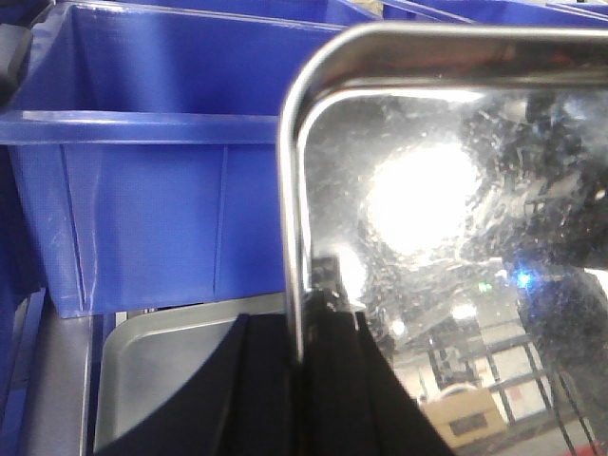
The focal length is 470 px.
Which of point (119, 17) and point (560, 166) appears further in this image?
point (119, 17)

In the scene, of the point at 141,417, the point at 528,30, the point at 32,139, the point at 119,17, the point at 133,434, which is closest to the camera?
the point at 133,434

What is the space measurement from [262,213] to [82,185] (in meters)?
0.13

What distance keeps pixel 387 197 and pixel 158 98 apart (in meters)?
0.54

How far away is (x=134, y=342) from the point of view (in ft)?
1.25

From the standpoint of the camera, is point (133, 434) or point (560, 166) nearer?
point (133, 434)

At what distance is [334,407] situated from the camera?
3.16 inches

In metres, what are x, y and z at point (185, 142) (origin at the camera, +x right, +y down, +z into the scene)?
(-0.067, -0.041, 0.294)

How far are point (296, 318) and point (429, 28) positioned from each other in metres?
0.08

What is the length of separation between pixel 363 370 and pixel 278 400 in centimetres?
1.7

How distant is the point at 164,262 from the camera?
1.207 ft

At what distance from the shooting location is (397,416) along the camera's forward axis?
0.08 meters

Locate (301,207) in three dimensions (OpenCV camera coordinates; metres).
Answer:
(0.003, 0.000, 0.136)

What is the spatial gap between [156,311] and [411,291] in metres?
0.29

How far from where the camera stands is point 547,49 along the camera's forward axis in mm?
142

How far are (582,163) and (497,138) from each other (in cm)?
3.8

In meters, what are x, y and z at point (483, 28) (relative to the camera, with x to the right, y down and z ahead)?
(0.052, -0.049, 0.130)

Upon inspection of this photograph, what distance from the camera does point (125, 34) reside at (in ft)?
1.85

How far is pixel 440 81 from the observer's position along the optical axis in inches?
5.68

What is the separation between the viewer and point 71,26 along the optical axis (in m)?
0.52

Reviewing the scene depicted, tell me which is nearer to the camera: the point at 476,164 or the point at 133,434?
the point at 133,434

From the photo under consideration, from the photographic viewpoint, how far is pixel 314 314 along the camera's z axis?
11.1cm

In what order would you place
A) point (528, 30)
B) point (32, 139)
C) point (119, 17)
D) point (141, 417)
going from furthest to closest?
point (119, 17) > point (141, 417) > point (32, 139) > point (528, 30)
